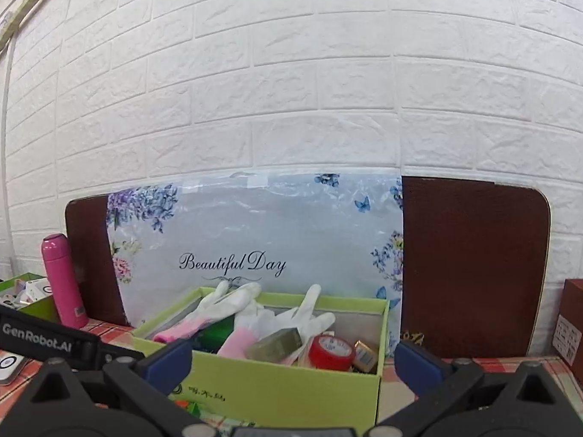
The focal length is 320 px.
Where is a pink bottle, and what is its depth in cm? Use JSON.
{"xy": [54, 247], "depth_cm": 48.7}
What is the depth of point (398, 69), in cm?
34.0
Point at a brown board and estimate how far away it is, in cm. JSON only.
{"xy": [477, 239], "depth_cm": 34.9}
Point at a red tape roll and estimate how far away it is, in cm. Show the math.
Position in the image: (329, 353)
Edges: (309, 350), (355, 355)
Size in the image = √((355 - 309)² + (355 - 350)²) = 46 px
True size ≈ 4.7 cm
Distance = focal length × true size / size in the image = 320 × 4.7 / 46 = 32.7 cm
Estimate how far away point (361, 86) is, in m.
0.360
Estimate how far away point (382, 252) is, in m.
0.387
